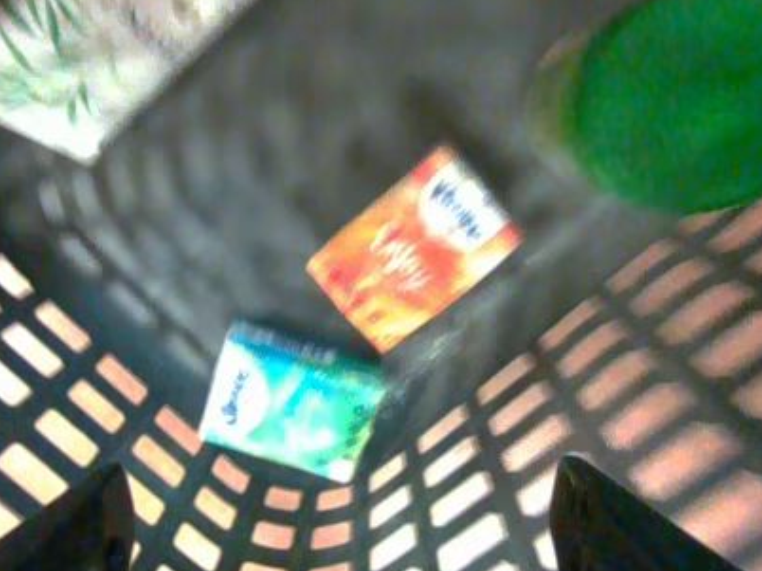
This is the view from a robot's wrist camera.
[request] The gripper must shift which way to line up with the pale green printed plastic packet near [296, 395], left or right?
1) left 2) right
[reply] 1
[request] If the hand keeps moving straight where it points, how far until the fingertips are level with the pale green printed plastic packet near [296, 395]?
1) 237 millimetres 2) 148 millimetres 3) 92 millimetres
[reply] 2
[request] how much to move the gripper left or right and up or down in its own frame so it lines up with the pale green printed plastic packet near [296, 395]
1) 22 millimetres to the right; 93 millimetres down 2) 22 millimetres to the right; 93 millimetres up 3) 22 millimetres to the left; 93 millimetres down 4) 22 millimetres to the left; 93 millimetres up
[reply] 3
